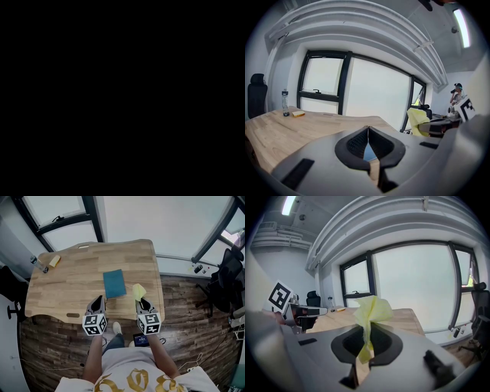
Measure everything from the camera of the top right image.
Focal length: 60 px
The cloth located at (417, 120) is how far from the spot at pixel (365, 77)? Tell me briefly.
Looks like 1.083 metres.
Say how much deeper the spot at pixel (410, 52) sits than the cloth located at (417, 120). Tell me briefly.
Around 0.672 metres, I think.
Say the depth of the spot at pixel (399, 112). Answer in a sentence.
It's 1.381 metres away.
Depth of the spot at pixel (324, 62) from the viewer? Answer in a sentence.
It's roughly 0.852 metres from the lens.
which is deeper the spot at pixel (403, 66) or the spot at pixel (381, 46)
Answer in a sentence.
The spot at pixel (403, 66) sits farther back.
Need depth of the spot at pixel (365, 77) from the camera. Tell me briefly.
Approximately 1.094 metres.
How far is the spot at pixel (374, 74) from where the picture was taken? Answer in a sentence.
It's about 1.132 metres away.
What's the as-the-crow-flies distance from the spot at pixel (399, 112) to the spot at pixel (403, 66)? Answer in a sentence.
That's roughly 1.148 metres.
